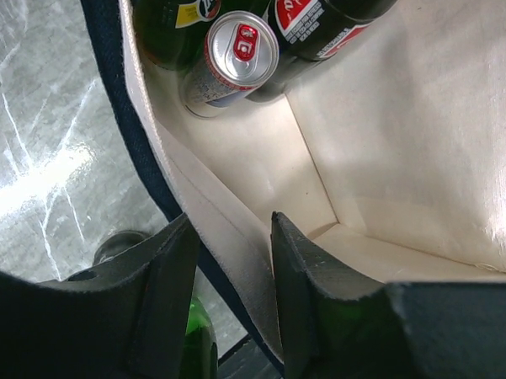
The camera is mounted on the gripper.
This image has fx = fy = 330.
[request] is the cream bag near (386, 153) left of the jaws
A) Yes
B) No
[reply] B) No
[request] Check whether the outer bottle near (177, 8) lies right of the TCP.
A) No
B) Yes
[reply] A) No
[request] How much lateral travel brings the tool tip in line with the cola bottle near (319, 12)?
A) 4.6 cm left
B) 4.6 cm right
[reply] B) 4.6 cm right
[request] What is the projected distance from the fingertips to the cream bag near (386, 153) along the approach direction?
A) 12.1 cm
B) 8.5 cm
[reply] A) 12.1 cm
[request] How much further along its pointing direction must the tool tip go to reach the level of the cola bottle near (319, 12)?
A) 2.6 cm
B) 5.5 cm
C) 11.8 cm
D) 25.2 cm
[reply] C) 11.8 cm
